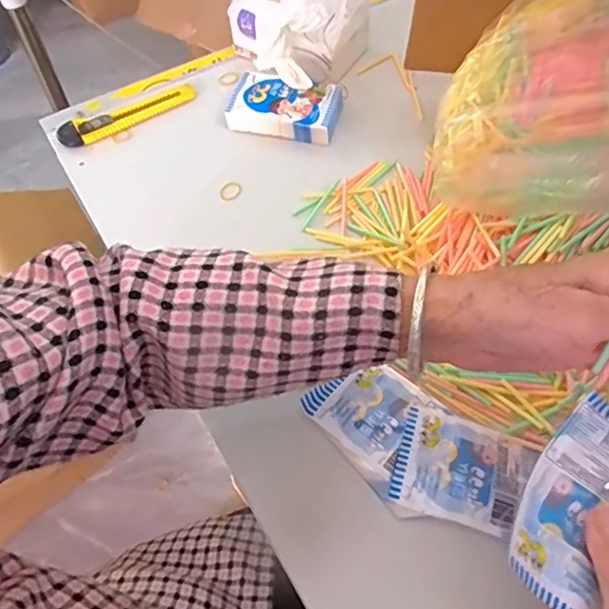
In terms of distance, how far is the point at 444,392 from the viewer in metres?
0.405

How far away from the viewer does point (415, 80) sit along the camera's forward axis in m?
0.593

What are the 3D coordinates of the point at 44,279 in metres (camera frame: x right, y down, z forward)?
(-0.148, -0.014, 0.317)

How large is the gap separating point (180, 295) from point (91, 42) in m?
1.837

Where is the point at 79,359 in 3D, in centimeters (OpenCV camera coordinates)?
(-11.1, 2.7, 27.7)

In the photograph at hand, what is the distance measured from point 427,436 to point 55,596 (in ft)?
0.773

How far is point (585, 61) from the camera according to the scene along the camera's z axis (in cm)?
45.7

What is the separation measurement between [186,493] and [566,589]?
84.0 centimetres

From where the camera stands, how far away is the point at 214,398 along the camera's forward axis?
32.5 cm

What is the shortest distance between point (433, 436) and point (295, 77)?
378 mm

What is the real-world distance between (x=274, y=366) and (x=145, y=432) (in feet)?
2.739

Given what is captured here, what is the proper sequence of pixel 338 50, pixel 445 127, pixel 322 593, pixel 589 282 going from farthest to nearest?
pixel 338 50, pixel 445 127, pixel 322 593, pixel 589 282

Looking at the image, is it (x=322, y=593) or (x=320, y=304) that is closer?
(x=320, y=304)

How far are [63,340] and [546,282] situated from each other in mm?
234

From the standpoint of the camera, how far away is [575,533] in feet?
0.954

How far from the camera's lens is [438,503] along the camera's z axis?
1.175 ft

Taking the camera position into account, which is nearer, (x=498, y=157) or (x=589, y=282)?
(x=589, y=282)

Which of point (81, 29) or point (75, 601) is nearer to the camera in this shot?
point (75, 601)

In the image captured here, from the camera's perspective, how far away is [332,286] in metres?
0.292

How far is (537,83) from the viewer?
18.35 inches

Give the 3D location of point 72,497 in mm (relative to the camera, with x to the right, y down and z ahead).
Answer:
(-414, 344, 1005)

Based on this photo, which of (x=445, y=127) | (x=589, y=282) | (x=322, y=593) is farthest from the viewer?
(x=445, y=127)

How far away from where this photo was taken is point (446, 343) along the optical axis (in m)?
0.281
